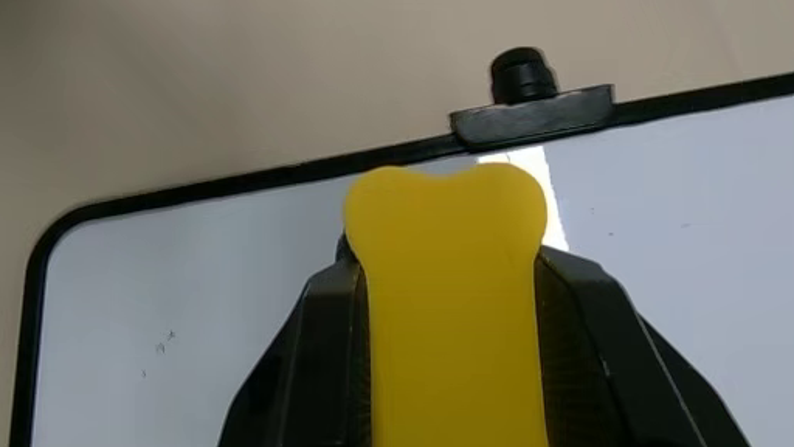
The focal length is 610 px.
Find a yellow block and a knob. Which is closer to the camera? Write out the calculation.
Yellow block: pixel (452, 376), depth ≈ 8.6 cm
Knob: pixel (523, 76), depth ≈ 11.2 cm
Comparison: 8.6 < 11.2
Closer to the camera: yellow block
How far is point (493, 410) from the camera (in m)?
0.084
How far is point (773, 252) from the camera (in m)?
0.103
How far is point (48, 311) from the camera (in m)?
0.121
